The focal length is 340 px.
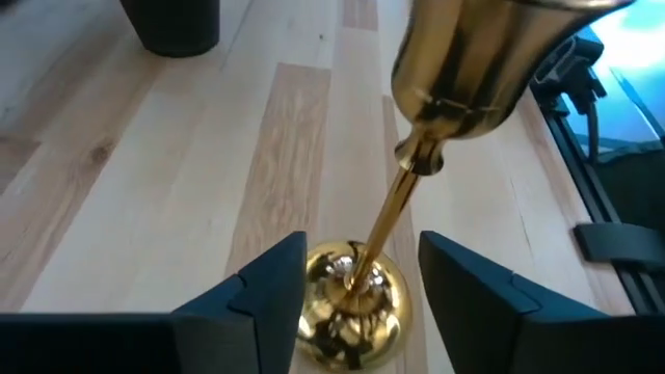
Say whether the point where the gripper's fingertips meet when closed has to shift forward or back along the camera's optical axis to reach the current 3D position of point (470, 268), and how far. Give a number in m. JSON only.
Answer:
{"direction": "back", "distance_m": 0.033}

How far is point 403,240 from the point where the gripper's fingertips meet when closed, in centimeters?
12.4

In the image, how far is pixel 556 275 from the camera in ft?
0.748

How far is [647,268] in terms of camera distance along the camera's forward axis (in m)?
0.241

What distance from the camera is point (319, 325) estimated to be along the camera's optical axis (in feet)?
0.558

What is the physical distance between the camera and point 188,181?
231 millimetres

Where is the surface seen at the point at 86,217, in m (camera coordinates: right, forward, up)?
(-0.152, 0.204, -0.017)

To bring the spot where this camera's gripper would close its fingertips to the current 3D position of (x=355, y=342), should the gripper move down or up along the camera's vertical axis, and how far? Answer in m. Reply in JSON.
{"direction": "down", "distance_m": 0.057}

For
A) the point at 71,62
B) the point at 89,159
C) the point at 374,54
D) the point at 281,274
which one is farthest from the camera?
the point at 374,54

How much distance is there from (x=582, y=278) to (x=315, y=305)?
0.620 feet

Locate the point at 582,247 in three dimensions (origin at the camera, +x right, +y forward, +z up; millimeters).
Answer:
(181, 243, -42)

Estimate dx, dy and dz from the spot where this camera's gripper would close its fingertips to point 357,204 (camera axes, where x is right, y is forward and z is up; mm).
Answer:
(7, 131, 9)

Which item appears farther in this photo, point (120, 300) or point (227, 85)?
point (227, 85)

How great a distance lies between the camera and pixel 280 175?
0.246 metres

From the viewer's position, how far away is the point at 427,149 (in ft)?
0.233

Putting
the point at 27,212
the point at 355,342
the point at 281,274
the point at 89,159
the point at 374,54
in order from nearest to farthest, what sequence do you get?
the point at 281,274 < the point at 355,342 < the point at 27,212 < the point at 89,159 < the point at 374,54

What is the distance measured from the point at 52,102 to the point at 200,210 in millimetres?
158

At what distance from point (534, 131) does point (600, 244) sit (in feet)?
0.418

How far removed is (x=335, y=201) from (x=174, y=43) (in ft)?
0.679

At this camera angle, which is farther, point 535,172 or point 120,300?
point 535,172

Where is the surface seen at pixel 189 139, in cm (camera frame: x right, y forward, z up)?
(-11.0, 25.5, 3.9)

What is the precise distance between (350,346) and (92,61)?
1.044 feet

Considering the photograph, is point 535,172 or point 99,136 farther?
point 535,172

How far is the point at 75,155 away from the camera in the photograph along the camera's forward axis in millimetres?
231

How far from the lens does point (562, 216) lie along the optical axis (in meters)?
0.263

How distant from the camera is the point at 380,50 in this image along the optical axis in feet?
1.230

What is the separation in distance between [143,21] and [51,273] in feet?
0.696
